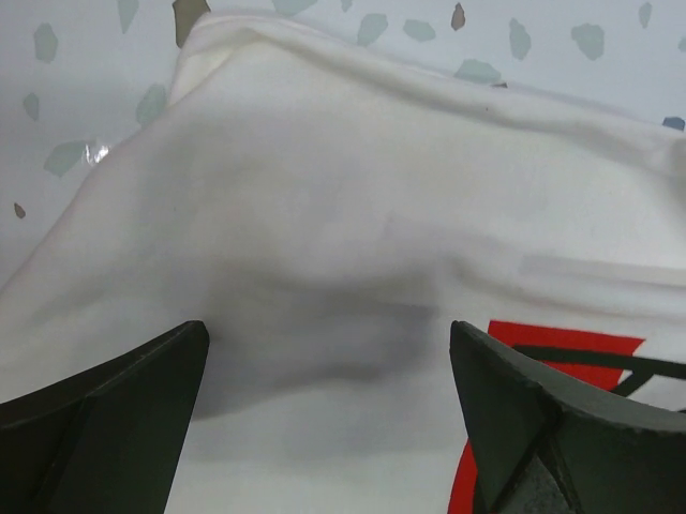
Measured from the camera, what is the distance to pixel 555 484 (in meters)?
0.074

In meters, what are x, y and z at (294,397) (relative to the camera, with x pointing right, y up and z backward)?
(-0.022, -0.054, -0.165)

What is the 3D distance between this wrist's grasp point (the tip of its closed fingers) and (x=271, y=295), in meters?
0.025

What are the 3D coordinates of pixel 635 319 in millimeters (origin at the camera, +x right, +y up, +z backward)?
(122, -25, -177)

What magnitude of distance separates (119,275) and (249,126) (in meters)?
0.069

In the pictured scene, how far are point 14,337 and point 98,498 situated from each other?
0.096 meters

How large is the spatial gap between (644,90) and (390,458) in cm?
17.9

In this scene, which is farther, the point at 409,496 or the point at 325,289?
the point at 409,496

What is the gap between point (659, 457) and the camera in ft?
0.165

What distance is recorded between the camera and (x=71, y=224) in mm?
140

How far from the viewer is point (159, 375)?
109mm

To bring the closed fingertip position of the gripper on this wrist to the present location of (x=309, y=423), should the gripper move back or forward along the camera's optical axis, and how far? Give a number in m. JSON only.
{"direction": "forward", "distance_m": 0.020}

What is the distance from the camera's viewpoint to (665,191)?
16.8 centimetres

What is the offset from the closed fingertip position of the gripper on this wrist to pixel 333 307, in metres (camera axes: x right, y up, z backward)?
(0.002, 0.006, -0.012)

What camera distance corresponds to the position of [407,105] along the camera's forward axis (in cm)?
15.0

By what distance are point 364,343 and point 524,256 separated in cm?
7.2

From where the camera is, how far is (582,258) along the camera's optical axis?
6.67 inches

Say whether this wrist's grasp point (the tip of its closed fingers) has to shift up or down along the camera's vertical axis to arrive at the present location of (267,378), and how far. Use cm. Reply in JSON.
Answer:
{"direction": "down", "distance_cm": 2.2}

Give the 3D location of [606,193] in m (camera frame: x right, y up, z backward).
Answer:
(0.102, 0.027, -0.165)

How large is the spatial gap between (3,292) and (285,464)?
0.121 m

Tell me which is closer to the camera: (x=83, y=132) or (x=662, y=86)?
(x=83, y=132)

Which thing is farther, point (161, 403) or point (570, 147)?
point (570, 147)

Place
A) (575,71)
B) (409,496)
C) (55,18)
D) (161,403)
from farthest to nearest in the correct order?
(409,496), (575,71), (55,18), (161,403)

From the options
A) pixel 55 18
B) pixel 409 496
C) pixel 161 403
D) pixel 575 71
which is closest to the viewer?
pixel 161 403

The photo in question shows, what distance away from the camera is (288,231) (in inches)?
6.02

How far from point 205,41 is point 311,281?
90mm

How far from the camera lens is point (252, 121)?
14.5 cm
